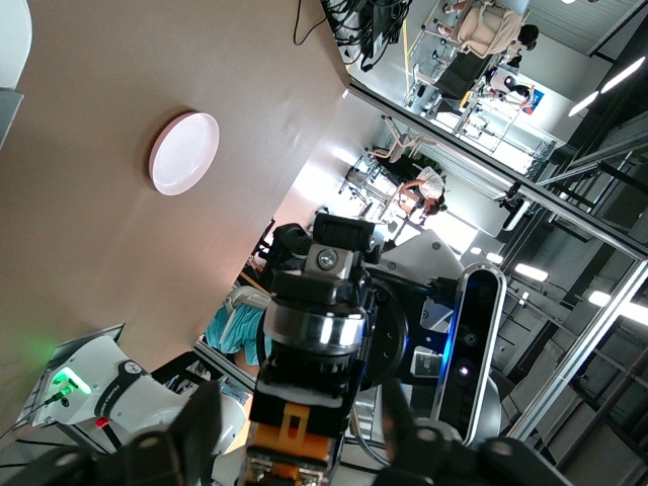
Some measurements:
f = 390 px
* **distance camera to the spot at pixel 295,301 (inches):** 9
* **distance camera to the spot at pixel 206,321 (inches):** 60
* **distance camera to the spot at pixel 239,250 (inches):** 56
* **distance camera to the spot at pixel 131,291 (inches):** 36
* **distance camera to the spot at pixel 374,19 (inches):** 47
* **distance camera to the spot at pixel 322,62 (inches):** 45
